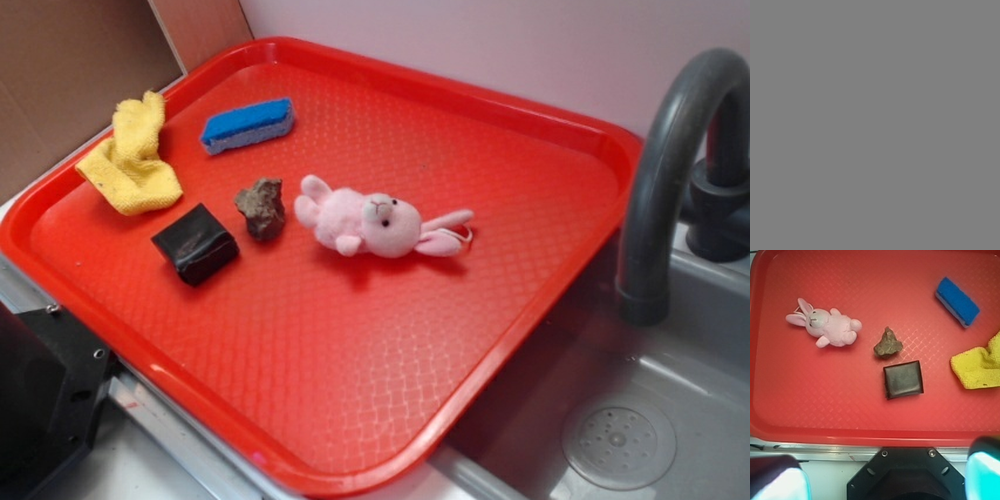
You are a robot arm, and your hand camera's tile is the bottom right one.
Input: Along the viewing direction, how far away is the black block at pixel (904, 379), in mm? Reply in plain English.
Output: Looking through the camera, the black block at pixel (904, 379) is about 262 mm away.
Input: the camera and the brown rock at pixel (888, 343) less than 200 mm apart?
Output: Nope.
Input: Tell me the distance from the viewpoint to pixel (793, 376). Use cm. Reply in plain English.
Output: Along the camera's viewing axis, pixel (793, 376) is 29.7 cm out.
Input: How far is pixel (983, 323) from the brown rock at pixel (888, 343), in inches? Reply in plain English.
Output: The Euclidean distance from pixel (983, 323) to the brown rock at pixel (888, 343) measures 5.4 in.
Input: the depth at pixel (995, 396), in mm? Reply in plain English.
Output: Relative to the camera, pixel (995, 396) sits at a depth of 273 mm.
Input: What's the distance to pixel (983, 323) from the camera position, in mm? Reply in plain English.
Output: Measured from the camera, pixel (983, 323) is 284 mm away.
